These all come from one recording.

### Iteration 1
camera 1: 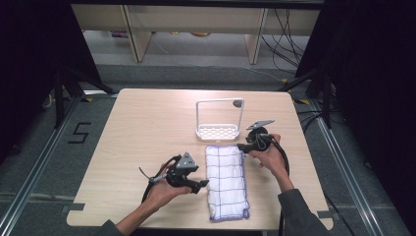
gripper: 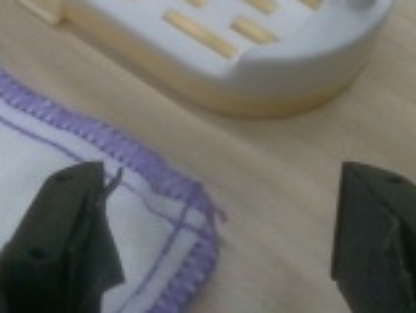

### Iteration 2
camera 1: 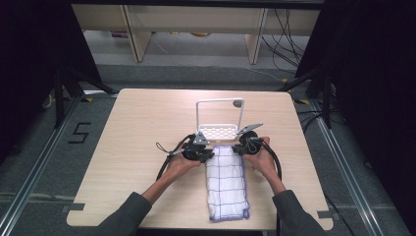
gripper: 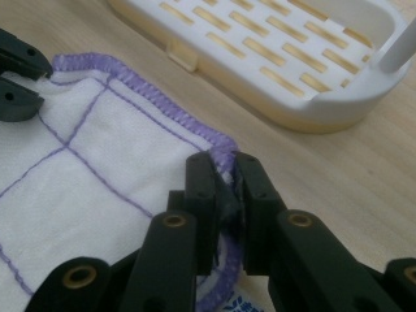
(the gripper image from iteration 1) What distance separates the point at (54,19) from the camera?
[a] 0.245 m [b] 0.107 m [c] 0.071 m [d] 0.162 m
d
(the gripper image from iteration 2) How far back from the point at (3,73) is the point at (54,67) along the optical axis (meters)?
0.027 m
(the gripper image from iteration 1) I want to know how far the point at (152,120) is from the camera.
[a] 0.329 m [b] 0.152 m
b
